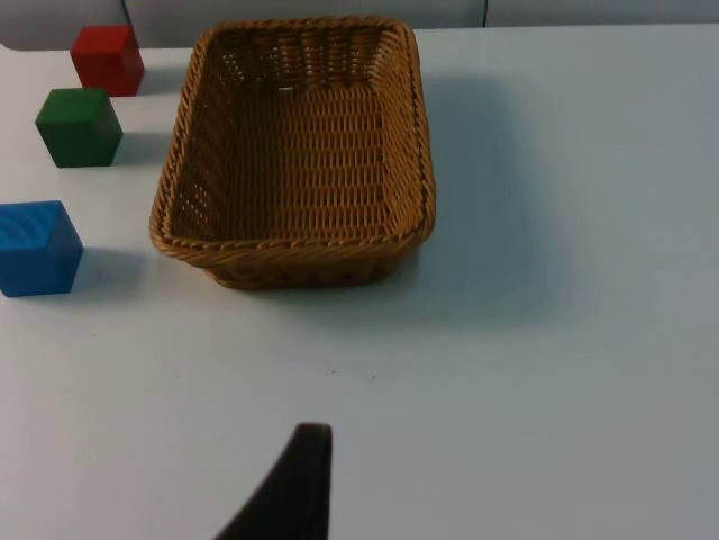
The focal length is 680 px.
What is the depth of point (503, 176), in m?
0.588
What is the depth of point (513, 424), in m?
0.431
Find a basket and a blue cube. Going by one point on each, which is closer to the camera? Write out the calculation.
Basket: at (299, 145), depth ≈ 61.6 cm
Blue cube: at (37, 246), depth ≈ 48.5 cm
Comparison: 48.5 < 61.6
Closer: blue cube
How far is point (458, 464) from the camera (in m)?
0.415
